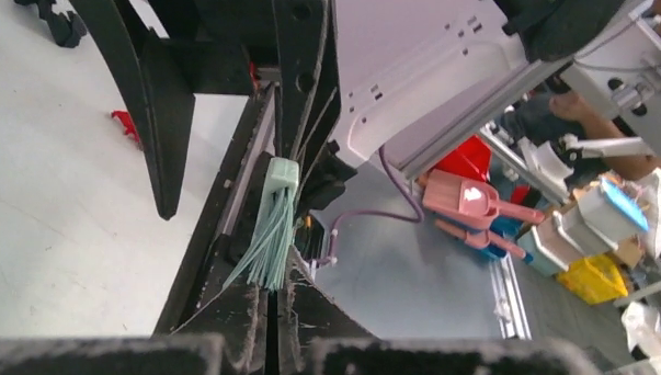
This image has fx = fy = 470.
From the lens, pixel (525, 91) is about 29.9 inches away.
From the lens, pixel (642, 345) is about 140.3 inches away.
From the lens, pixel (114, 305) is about 15.5 inches away.
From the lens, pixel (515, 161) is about 53.0 inches away.
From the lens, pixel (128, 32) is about 7.8 inches away.
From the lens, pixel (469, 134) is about 32.3 inches away.
